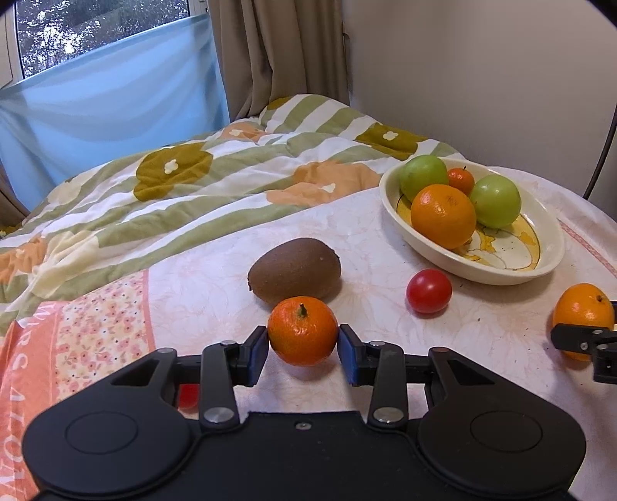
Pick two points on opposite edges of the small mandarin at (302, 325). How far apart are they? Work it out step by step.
True span: about 3.8 cm
Opposite edges: (297, 296), (309, 366)
Span in pixels = sqrt((309 - 297)^2 + (366 - 296)^2) = 71 px
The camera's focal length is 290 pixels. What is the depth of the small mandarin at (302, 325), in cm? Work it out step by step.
Depth = focal length * true span / span in pixels = 290 * 3.8 / 71 = 15.5 cm
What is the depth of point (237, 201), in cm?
62.9
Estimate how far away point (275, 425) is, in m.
0.06
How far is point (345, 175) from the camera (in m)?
0.68
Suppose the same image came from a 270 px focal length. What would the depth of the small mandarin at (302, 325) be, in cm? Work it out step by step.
Depth = focal length * true span / span in pixels = 270 * 3.8 / 71 = 14.5 cm
